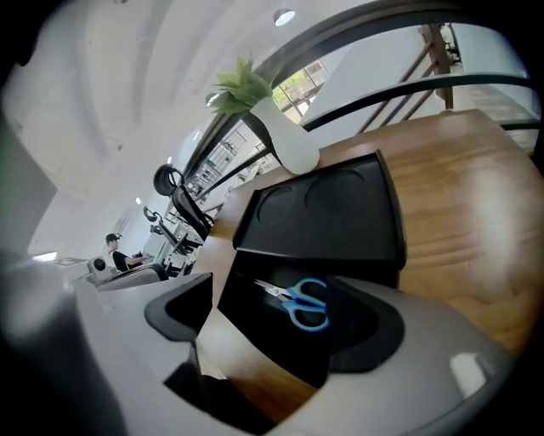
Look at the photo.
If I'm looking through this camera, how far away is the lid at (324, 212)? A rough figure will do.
I'd estimate 0.16 m.
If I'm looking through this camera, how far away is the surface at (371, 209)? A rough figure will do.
I'd estimate 0.12 m.
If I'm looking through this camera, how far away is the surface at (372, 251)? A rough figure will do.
I'd estimate 0.10 m.
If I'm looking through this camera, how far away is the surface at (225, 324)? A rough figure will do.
I'd estimate 0.24 m.
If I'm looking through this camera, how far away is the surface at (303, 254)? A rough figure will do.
I'd estimate 0.15 m.
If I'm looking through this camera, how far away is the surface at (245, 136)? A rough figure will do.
I'd estimate 5.46 m.
